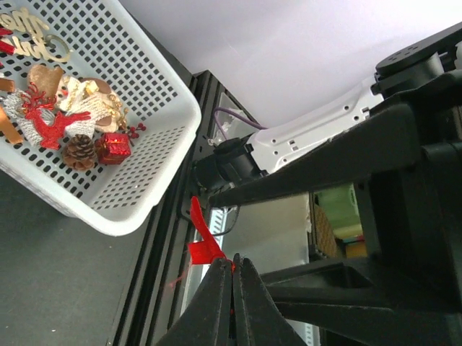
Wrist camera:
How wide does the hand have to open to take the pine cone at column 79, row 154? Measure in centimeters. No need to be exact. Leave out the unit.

4

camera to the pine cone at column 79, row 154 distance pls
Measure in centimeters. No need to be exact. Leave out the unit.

34

